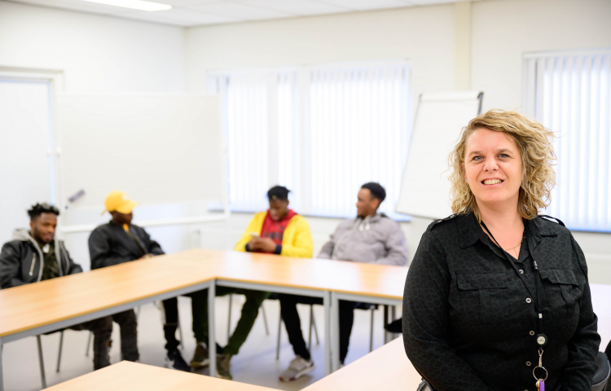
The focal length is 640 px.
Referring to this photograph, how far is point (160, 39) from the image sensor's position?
649 centimetres

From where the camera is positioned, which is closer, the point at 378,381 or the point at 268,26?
the point at 378,381

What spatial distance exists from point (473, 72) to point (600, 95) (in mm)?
1020

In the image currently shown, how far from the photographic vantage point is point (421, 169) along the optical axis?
4965 millimetres

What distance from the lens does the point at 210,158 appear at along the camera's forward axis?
19.4 feet

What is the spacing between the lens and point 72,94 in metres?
5.30

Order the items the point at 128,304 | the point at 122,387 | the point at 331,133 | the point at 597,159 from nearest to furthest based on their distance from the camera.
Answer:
1. the point at 122,387
2. the point at 128,304
3. the point at 597,159
4. the point at 331,133

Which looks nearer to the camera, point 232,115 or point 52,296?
point 52,296

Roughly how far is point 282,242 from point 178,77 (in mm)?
2836

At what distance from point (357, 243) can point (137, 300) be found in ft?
5.64

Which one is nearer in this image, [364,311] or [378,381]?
[378,381]

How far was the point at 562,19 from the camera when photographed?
5.05 metres

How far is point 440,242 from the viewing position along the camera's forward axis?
1662 mm

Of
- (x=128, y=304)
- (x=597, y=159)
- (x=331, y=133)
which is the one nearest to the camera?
(x=128, y=304)

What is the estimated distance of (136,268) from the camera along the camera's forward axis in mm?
4250

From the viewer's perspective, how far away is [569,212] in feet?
17.1

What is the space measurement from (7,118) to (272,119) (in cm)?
242

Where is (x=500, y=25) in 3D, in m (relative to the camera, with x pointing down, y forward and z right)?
(-1.41, 5.29, 1.62)

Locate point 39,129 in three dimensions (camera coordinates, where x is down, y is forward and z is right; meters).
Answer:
(-0.58, 5.64, -2.35)

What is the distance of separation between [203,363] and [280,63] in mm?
3175

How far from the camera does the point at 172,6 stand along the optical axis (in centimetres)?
543

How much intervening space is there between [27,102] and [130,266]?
85.7 inches

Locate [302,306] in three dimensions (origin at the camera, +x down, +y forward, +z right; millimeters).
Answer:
(1031, 5922, -26)
